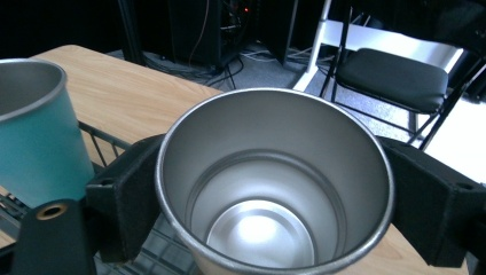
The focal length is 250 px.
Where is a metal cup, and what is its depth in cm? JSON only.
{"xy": [275, 191], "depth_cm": 13.0}
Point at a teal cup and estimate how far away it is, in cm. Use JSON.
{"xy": [46, 166], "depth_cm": 18.6}
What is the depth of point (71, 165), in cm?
20.6
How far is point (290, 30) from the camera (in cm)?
151.1
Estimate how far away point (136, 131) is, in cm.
37.8
